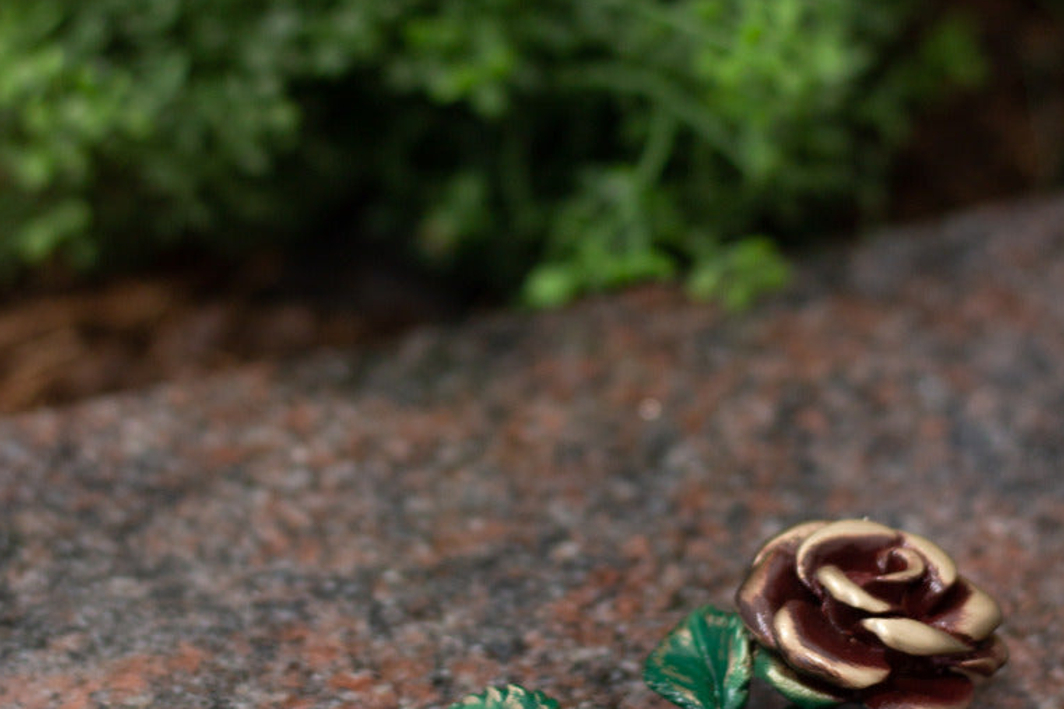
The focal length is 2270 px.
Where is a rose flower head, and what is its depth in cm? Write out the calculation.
Position in the image: (871, 621)
Endpoints: (750, 574), (998, 667)
Size in the image = √((998 - 750)² + (667 - 574)²) = 265 px
True size ≈ 4.1 cm
Depth = focal length · true size / size in the image = 2270 · 4.1 / 265 = 35.1 cm
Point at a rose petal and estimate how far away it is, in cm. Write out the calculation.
Position in the image: (771, 581)
Endpoints: (752, 631), (804, 520)
Size in the image = √((804 - 752)² + (631 - 520)²) = 123 px
True size ≈ 1.9 cm
Depth = focal length · true size / size in the image = 2270 · 1.9 / 123 = 35.1 cm
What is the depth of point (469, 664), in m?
0.383
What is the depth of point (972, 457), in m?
0.434
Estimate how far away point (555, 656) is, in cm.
38.6
